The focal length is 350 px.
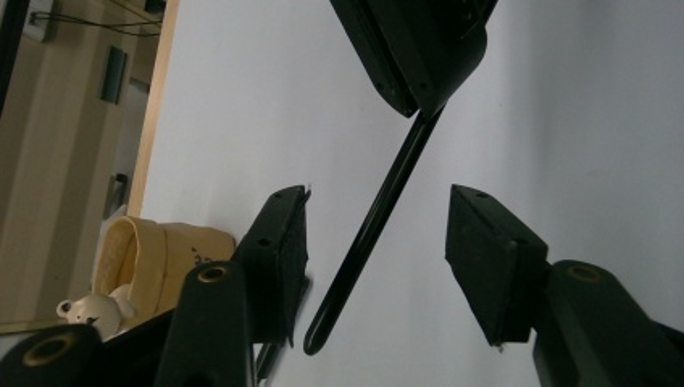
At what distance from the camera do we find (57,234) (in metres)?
1.17

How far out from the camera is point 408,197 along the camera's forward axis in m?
0.20

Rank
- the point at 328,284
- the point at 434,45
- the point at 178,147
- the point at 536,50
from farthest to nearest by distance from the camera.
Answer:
the point at 178,147 → the point at 328,284 → the point at 536,50 → the point at 434,45

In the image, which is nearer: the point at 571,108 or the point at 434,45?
the point at 434,45

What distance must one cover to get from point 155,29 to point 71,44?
1.099 ft

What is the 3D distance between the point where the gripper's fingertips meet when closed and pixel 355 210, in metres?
0.10

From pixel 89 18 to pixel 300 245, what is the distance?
64.52 inches

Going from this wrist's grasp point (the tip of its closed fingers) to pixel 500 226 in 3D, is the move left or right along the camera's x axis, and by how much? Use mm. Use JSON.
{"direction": "right", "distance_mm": 25}

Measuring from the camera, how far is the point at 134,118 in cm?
210.6

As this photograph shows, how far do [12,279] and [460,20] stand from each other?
147.6 centimetres

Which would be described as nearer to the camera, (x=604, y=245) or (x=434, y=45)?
(x=434, y=45)

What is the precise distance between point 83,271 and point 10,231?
0.808 feet

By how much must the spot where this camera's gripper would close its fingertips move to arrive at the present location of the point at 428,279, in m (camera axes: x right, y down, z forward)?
(0.034, 0.037, 0.066)

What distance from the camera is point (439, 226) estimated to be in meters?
0.18

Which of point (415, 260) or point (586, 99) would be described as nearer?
point (586, 99)

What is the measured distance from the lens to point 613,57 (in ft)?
0.48

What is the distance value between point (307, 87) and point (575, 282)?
0.23 m

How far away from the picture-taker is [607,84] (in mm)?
146

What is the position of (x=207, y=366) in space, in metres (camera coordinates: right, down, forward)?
(-0.019, 0.024, 0.048)

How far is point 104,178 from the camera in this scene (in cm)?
129.5

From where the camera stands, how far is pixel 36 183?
1.13 meters

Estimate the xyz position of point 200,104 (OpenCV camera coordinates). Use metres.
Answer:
(-0.147, -0.092, 0.361)

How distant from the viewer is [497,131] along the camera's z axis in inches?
6.72

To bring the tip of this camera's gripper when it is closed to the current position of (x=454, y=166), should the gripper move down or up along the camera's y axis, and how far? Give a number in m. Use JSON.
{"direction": "up", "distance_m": 0.021}

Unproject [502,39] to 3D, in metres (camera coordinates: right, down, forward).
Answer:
(0.081, -0.078, 0.177)

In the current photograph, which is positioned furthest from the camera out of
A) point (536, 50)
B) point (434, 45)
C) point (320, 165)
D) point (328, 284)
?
point (320, 165)

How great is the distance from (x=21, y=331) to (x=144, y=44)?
3.912ft
